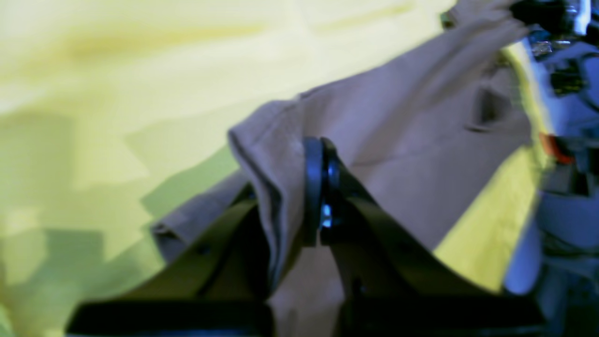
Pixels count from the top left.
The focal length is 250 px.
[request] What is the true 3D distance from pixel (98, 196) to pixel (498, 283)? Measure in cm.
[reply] 43.4 cm.
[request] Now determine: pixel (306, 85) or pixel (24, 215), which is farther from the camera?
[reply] Pixel (306, 85).
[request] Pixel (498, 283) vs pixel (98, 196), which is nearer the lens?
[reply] Pixel (98, 196).
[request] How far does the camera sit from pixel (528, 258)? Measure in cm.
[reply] 118.9 cm.
